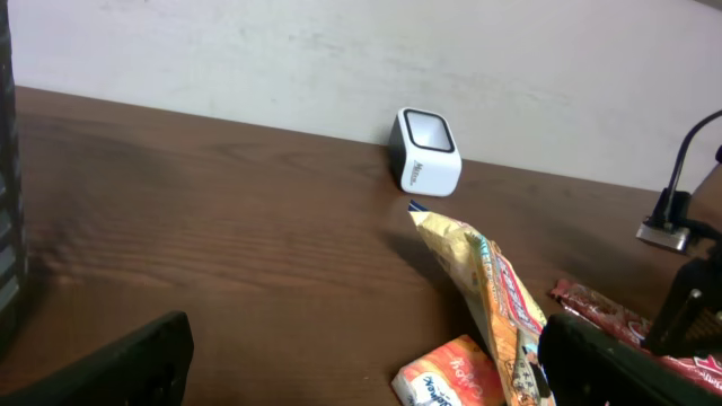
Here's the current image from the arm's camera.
The along-axis distance from the fingertips to the red snack bar at <615, 319> works out to 8.7 inches.
The sideways correction needed to align the end effector with the red snack bar at <615, 319> is 10.5 inches right.
